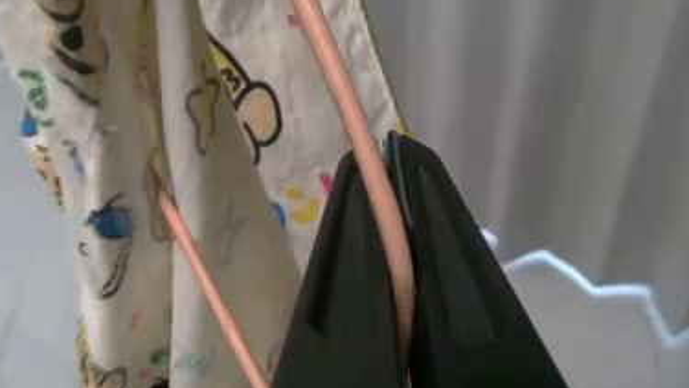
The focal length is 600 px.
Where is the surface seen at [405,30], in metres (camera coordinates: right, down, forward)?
(0.139, -0.380, 1.364)

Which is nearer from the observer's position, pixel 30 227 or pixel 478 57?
pixel 478 57

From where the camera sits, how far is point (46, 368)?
1378mm

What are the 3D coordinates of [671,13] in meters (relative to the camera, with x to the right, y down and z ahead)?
(0.579, -0.320, 1.041)

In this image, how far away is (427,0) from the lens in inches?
50.62

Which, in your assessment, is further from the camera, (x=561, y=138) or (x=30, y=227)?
(x=30, y=227)

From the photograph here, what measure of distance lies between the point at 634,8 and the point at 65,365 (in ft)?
4.676

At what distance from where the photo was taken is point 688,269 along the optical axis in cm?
129.7

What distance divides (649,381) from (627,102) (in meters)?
0.613

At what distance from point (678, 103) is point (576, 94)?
0.193 meters

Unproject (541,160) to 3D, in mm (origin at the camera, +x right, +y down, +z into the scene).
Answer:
(451, -77, 1370)

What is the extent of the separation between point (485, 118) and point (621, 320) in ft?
1.903

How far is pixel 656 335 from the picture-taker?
4.567 feet

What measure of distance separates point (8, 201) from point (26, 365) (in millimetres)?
633

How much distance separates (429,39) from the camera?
134.1 cm

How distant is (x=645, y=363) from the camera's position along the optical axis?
134.2 cm

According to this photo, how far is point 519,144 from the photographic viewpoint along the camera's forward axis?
135.7 cm

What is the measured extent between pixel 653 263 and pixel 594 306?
171 mm

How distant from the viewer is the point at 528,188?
142.4 cm

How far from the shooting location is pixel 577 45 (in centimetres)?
117.0
